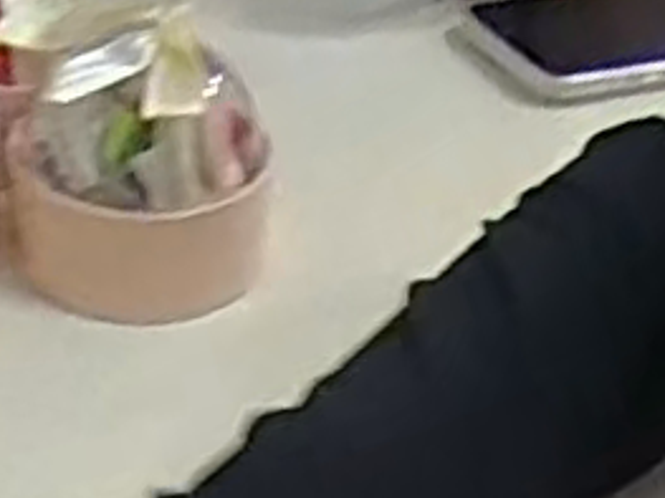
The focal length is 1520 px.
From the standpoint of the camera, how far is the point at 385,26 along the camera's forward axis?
65.4 cm

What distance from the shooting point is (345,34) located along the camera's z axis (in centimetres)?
64.9

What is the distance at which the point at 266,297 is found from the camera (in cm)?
49.5

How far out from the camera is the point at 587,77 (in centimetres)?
61.5

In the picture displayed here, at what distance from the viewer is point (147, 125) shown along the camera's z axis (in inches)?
17.73

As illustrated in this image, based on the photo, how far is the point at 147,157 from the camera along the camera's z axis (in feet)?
1.48
